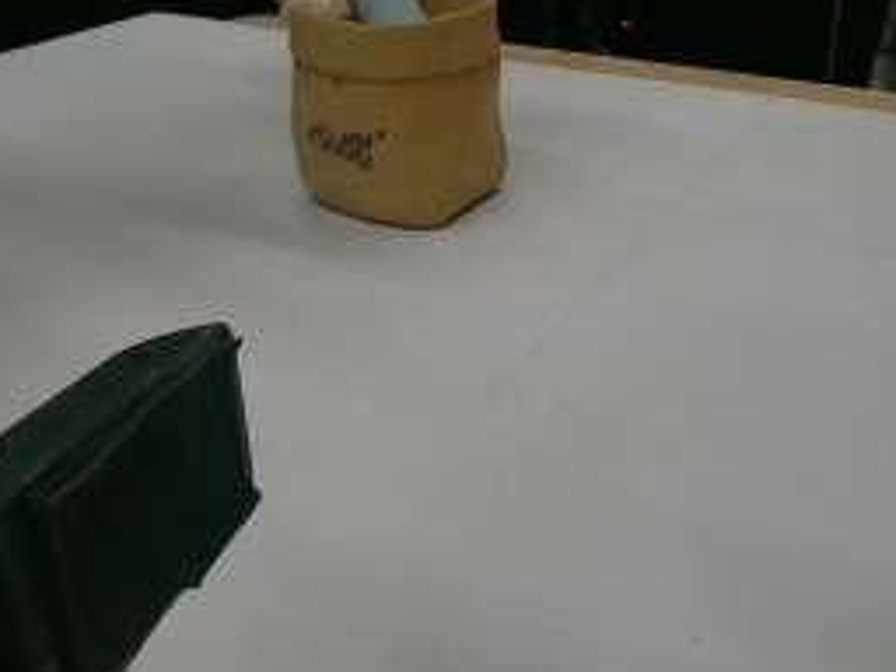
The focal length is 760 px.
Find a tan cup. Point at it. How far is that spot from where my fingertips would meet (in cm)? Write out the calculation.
Where the fingertips would meet: at (615, 372), depth: about 11.2 cm
Tan cup: at (400, 131), depth: about 27.2 cm
Ahead = object depth - fingertip depth = 27.2 - 11.2 = 16.0 cm
Right of the fingertips: about -6.4 cm
Down from the fingertips: about -7.7 cm
Straight-line distance = sqrt(ahead^2 + right^2 + down^2) = sqrt(16.0^2 + (-6.4)^2 + (-7.7)^2) = 18.9 cm
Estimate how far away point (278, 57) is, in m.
0.50
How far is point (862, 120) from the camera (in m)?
0.38
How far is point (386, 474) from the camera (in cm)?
18.9
